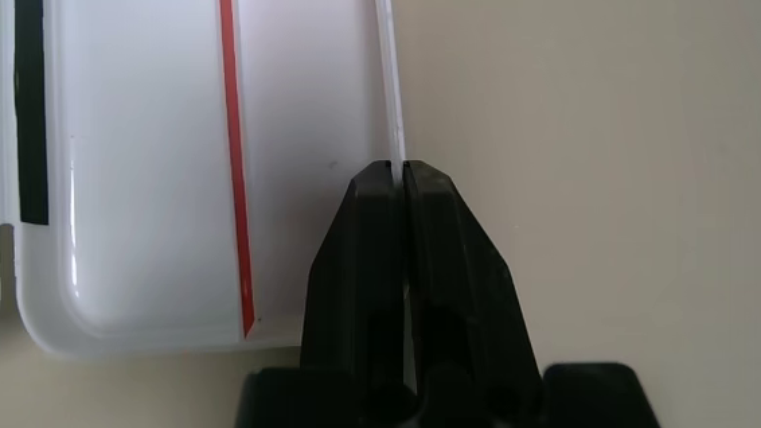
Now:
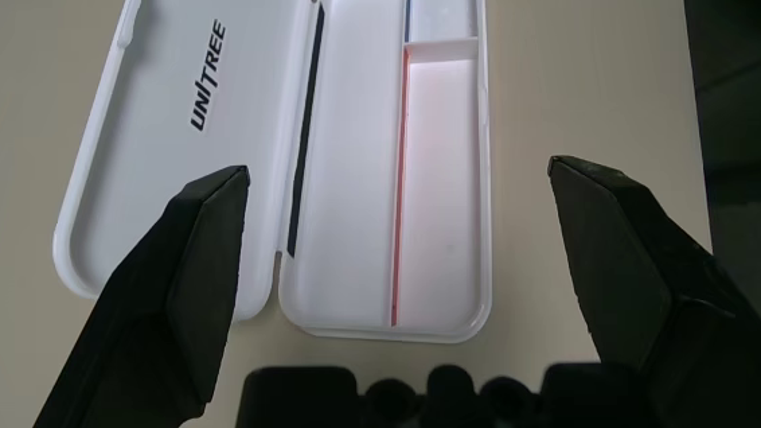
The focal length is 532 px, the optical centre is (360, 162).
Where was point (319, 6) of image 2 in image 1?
out of view
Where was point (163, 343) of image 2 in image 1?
on the gripper
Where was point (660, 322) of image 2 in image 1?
on the gripper
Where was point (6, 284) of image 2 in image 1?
out of view
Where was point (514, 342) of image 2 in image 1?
out of view
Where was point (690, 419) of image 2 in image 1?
on the gripper
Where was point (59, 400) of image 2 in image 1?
on the gripper
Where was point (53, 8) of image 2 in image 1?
out of view
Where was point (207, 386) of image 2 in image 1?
on the gripper
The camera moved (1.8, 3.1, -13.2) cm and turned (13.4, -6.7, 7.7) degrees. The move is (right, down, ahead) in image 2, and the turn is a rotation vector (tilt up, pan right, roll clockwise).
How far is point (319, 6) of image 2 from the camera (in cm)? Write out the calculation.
Match in image 1: out of view, so can't triangulate
Depth by eye: about 27.9 cm
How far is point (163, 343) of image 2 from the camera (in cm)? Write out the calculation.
Match in image 1: it moves with the camera, so can't triangulate
Depth by eye: about 8.0 cm
